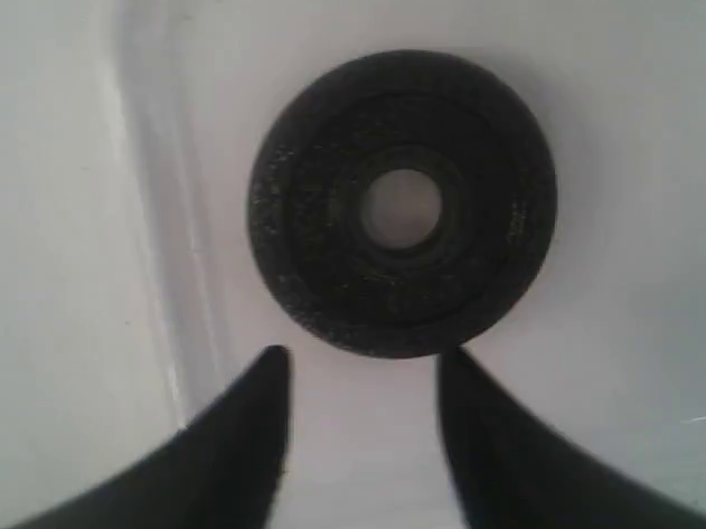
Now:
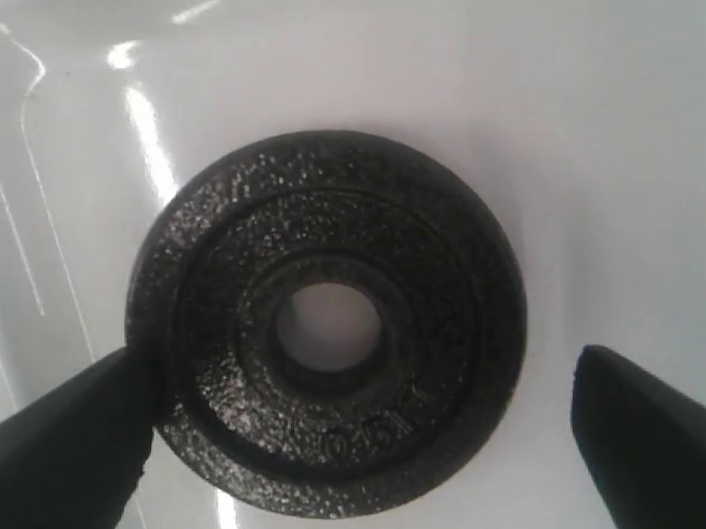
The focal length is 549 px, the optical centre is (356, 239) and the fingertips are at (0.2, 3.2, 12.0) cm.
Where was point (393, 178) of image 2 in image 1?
[463, 88]
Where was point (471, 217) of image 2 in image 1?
[522, 118]
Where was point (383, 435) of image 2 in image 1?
[438, 294]
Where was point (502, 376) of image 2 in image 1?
[537, 249]
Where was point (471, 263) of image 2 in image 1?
[518, 154]
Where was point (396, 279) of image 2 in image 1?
[459, 167]
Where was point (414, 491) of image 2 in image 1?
[465, 335]
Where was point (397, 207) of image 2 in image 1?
[466, 109]
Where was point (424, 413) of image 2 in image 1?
[472, 276]
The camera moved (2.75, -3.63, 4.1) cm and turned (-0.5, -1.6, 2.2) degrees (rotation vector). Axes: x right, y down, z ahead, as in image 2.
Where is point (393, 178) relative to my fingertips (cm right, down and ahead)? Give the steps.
In image 1: (463, 88)
Lens distortion: small
Corrected for the turn = (463, 88) rotated by (0.5, 1.6, -2.2) degrees = (473, 78)
Disparity in y = 78 − 178 = -100 px
Pixels from centre = 78 − 239 = -161 px
Depth = (focal length × move down − pixels from centre × move ahead) / disparity = (549 × (-3.63) − (-161) × 4.1) / (-100) = (-1992.87 − (-660.1)) / (-100) = -1332.77 / (-100) = 13.3 cm
Right of the camera = (x − centre x) × depth / focal length = (393 − 356) × 13.3 / 549 = 0.9 cm
Down from the camera = (y − centre y) × depth / focal length = (178 − 239) × 13.3 / 549 = -1.5 cm
Offset = (right, down, depth) − fingertips = (0.9, -1.5, 13.3) − (0.2, 3.2, 12.0) = (0.7, -4.7, 1.3) cm
Between the fingers? no
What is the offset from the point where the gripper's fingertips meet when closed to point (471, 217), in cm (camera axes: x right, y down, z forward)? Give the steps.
In image 1: (522, 118)
Lens distortion: small
Corrected for the turn = (522, 118) rotated by (0.5, 1.6, -2.2) degrees = (534, 105)
Disparity in y = 105 − 217 = -112 px
Pixels from centre = 105 − 239 = -134 px
Depth = (focal length × move down − pixels from centre × move ahead) / disparity = (549 × (-3.63) − (-134) × 4.1) / (-112) = (-1992.87 − (-549.4)) / (-112) = -1443.47 / (-112) = 12.9 cm
Right of the camera = (x − centre x) × depth / focal length = (471 − 356) × 12.9 / 549 = 2.7 cm
Down from the camera = (y − centre y) × depth / focal length = (217 − 239) × 12.9 / 549 = -0.5 cm
Offset = (right, down, depth) − fingertips = (2.7, -0.5, 12.9) − (0.2, 3.2, 12.0) = (2.5, -3.7, 0.9) cm
Between the fingers? no
